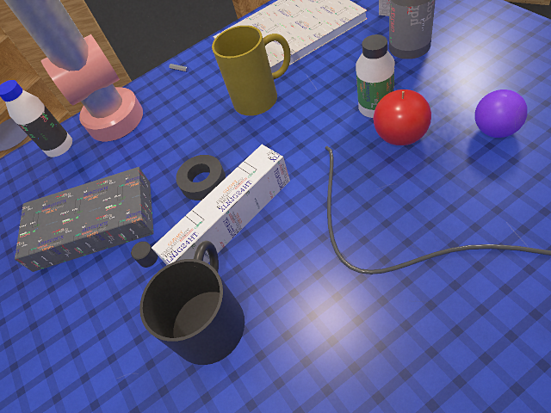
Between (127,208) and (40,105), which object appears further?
(40,105)

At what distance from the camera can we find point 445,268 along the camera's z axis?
463mm

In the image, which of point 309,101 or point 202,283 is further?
point 309,101

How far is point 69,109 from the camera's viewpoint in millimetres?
1959

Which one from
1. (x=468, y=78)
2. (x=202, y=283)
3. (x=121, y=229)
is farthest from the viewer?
(x=468, y=78)

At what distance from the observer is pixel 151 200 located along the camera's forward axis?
59.8 centimetres

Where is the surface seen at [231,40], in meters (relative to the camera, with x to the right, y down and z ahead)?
(-0.063, -0.236, 0.623)

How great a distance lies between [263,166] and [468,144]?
0.258 metres

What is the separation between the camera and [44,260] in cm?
55.7

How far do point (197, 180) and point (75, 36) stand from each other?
0.242m

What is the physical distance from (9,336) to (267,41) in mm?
499

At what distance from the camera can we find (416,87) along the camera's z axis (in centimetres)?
62.0

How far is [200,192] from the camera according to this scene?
56.9cm

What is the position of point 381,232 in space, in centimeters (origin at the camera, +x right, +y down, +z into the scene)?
(12.2, 3.0, 50.2)

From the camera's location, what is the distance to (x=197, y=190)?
569 mm

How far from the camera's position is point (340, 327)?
1.477 ft

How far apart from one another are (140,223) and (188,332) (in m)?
0.152

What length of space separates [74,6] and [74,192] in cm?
131.5

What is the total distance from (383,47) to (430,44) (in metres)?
0.170

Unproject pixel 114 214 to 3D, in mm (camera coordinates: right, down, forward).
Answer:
(-202, 10, 550)

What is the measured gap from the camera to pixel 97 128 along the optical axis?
662mm

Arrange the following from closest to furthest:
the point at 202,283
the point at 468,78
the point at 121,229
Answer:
the point at 202,283 → the point at 121,229 → the point at 468,78
